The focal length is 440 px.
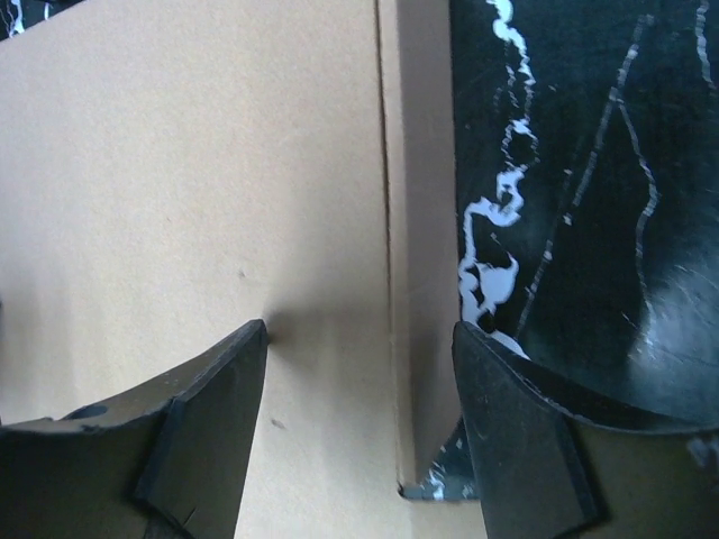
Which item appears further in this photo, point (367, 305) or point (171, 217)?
point (171, 217)

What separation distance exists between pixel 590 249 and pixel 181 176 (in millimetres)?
150

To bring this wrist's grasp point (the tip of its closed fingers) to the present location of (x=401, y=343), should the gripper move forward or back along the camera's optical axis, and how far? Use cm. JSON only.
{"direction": "back", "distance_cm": 2.3}

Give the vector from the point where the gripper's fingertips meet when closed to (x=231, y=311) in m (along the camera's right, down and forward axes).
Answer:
(-0.045, -0.006, 0.006)

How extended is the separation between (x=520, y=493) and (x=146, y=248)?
0.155 metres

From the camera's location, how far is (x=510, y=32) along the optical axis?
0.528 ft

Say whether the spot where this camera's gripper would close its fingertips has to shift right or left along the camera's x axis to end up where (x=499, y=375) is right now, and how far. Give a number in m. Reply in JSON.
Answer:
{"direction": "right", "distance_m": 0.033}

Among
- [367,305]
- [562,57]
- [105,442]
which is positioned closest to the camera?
[105,442]

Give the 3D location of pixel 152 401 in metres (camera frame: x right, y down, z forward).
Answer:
(-0.039, 0.024, 0.081)

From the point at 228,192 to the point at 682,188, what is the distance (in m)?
0.151

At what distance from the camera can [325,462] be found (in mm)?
143

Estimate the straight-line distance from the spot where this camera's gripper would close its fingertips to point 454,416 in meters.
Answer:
0.044

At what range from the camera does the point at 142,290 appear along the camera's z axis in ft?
0.582

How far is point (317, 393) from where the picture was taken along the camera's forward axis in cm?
14.1

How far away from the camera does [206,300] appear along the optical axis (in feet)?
0.528

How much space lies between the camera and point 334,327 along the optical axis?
13.6 cm

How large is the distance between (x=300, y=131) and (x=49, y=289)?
0.160 metres

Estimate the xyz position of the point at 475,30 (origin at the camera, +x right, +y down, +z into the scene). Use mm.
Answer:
(43, -93, 167)

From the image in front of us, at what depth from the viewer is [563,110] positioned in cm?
15.6

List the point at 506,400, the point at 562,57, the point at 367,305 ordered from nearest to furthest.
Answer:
the point at 506,400, the point at 367,305, the point at 562,57

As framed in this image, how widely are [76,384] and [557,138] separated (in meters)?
0.236

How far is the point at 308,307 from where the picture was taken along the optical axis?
0.140 metres

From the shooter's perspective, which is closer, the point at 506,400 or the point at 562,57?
the point at 506,400

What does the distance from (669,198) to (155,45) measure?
0.616 ft

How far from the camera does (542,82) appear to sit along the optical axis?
15.8 cm

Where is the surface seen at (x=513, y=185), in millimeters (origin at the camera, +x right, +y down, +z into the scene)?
(57, -34, 166)

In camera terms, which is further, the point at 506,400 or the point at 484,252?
the point at 484,252
